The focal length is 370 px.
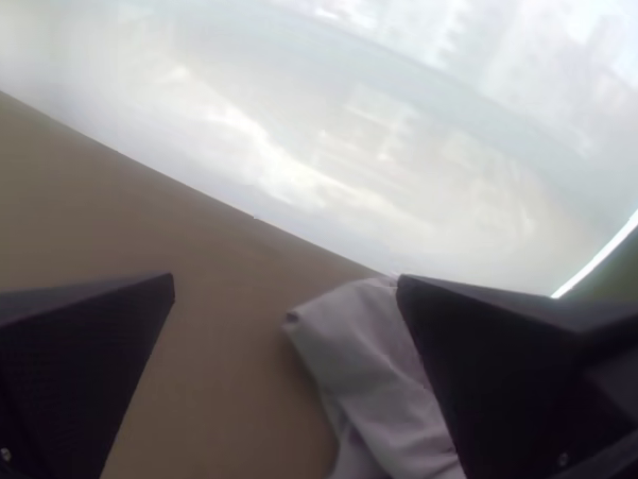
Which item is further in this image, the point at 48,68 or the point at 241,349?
the point at 48,68

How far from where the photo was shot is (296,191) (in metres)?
0.723

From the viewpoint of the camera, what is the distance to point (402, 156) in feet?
1.980

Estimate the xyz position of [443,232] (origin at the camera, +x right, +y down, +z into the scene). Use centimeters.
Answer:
(24.1, -1.0, 68.2)

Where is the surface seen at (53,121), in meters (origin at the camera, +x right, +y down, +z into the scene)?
(-0.451, -0.188, 0.476)

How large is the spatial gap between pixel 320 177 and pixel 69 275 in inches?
18.55

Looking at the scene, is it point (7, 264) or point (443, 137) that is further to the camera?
point (443, 137)

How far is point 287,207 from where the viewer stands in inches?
29.84

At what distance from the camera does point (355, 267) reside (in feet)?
1.629

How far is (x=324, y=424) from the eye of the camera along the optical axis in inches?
13.82

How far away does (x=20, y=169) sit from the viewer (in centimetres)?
40.0

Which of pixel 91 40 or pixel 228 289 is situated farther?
pixel 91 40

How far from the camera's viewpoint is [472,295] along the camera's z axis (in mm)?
73

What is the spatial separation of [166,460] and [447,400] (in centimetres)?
31.3

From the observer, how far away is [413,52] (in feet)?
1.573

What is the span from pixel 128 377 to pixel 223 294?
0.339 m

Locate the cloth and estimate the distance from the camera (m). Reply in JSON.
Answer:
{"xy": [378, 377], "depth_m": 0.404}

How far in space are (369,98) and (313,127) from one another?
0.118m
